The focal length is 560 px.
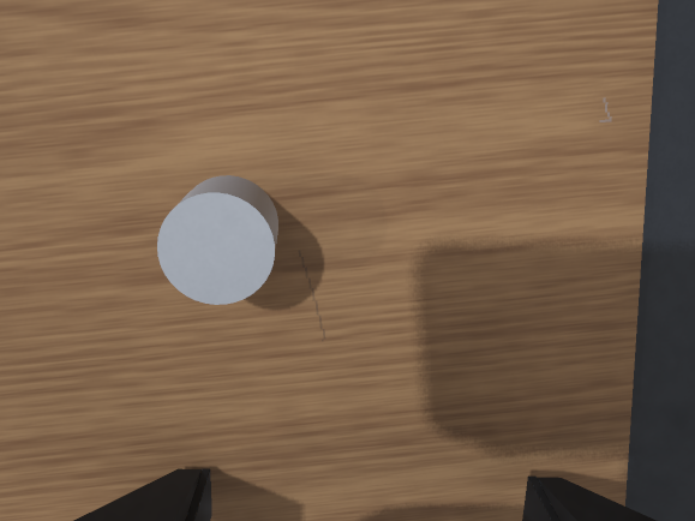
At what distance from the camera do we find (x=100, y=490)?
0.118 m

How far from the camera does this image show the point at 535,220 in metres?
0.108

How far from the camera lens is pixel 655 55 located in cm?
10.3

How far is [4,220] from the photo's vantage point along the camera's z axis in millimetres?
99

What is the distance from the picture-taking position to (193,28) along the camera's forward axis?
0.303 feet

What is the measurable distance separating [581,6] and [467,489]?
98 mm

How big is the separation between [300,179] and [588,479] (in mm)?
91

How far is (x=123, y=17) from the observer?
9.1cm

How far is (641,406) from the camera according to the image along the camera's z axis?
125 mm

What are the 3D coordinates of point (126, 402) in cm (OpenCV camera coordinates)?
(-4.4, 2.9, 11.2)

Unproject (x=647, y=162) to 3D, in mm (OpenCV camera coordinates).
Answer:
(55, -18, 106)

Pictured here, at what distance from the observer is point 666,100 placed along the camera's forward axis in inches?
4.15

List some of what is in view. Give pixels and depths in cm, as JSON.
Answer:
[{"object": "cap", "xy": [220, 240], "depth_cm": 8.7}]

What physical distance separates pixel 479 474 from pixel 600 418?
0.092ft
